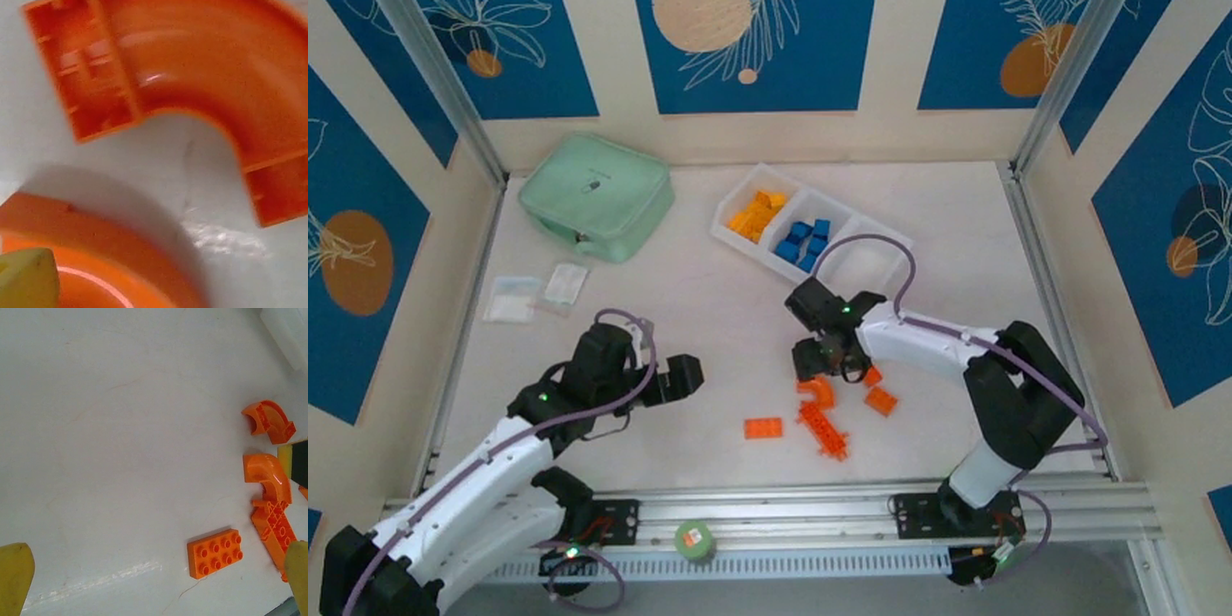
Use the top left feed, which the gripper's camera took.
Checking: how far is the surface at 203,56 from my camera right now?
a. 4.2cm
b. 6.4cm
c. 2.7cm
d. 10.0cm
d
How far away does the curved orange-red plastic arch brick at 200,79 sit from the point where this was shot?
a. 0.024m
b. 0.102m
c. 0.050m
b
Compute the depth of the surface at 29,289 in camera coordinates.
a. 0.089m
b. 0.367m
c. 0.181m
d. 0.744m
a
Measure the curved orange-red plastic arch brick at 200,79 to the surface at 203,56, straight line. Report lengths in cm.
0.5cm
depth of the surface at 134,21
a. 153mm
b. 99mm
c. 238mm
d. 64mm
b
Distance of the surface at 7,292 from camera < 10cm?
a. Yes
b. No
a
